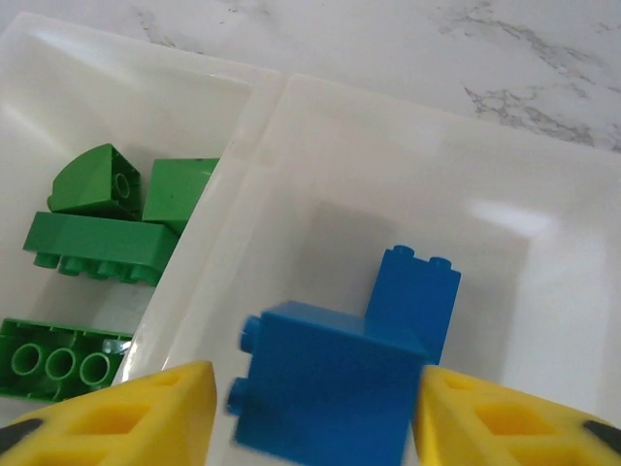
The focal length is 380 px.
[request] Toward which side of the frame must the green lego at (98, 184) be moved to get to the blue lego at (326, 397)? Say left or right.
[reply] right
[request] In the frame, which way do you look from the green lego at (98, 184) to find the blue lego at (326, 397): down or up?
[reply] down
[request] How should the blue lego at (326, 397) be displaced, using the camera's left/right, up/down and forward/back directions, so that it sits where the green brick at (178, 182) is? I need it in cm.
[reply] left: 6.4cm; up: 6.0cm; forward: 9.2cm
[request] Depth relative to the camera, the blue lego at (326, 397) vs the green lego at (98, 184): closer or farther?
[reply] closer
